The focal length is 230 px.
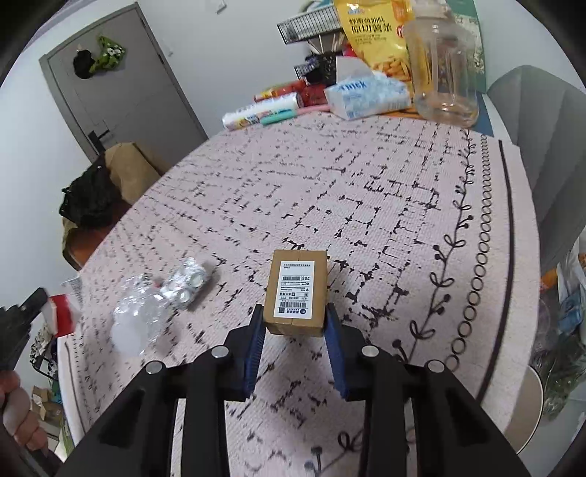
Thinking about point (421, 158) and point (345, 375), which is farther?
point (421, 158)

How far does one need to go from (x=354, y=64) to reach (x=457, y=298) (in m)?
0.382

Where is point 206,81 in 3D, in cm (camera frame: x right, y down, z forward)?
(-57.4, -111.4, 108.6)

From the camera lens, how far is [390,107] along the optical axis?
1.004 ft

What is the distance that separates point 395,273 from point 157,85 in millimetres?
1931

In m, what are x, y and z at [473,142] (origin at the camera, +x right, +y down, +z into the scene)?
(0.249, -0.150, 0.209)

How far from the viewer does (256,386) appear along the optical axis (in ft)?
0.410

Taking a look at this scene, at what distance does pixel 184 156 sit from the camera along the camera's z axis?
1.561 meters

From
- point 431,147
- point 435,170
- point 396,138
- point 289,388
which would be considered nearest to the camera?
point 289,388

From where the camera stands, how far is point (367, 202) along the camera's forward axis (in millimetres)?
196

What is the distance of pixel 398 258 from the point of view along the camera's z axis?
15.1 cm

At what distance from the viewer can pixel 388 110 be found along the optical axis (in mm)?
312

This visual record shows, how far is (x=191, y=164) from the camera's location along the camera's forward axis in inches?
17.30

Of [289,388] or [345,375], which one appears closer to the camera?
[345,375]

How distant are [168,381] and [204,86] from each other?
1.670 meters

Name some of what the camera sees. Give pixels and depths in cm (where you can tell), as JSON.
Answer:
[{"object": "silver blister pack", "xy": [187, 280], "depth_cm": 17.3}, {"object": "pink patterned tablecloth", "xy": [366, 183], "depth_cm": 21.3}, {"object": "clear jar", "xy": [441, 70]}, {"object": "grey chair", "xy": [542, 140]}, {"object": "small brown cardboard box", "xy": [297, 292], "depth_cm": 12.6}]

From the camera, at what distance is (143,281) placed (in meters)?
0.178

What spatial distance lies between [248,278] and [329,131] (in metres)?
0.268
